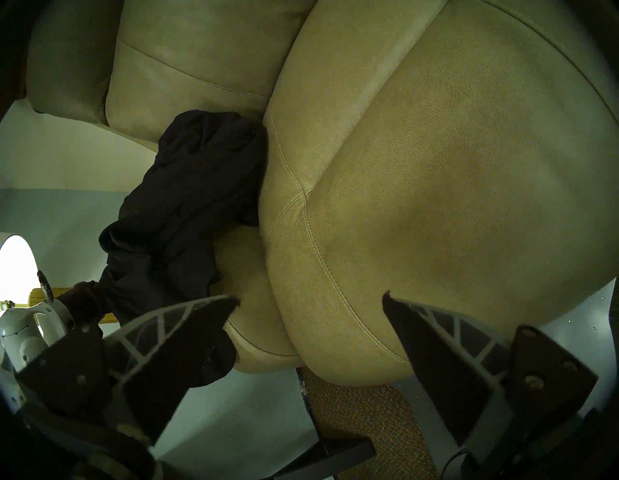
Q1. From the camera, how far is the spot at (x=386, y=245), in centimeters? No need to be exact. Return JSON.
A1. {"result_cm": 21}

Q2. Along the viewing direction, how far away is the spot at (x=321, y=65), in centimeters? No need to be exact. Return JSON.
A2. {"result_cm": 29}

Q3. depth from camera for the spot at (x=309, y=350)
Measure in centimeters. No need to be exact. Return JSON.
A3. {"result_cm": 33}

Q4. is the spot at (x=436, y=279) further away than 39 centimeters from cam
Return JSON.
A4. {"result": false}

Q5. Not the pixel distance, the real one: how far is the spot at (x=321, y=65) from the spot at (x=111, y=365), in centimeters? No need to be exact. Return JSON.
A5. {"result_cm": 36}

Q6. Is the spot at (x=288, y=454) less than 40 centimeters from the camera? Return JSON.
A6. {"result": false}

